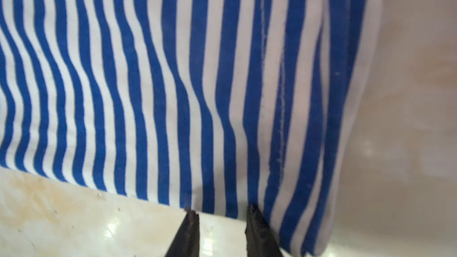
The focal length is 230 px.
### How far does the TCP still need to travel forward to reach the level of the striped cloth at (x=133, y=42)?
Roughly 2.3 cm ahead of the tips.

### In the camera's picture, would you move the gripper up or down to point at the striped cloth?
Up, as the camera sees it.

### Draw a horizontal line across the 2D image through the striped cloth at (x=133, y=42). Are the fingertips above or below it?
The fingertips appear below the striped cloth at (x=133, y=42) in the 2D image.

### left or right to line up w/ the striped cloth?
I'd say left.

